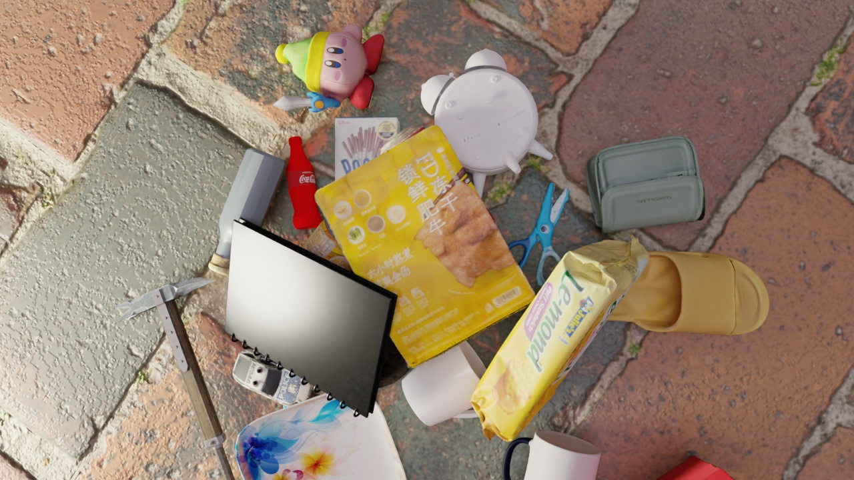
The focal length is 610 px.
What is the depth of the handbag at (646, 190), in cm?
73.8
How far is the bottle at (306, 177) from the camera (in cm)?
79.0
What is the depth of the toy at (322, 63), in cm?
78.2
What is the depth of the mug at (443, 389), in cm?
75.1
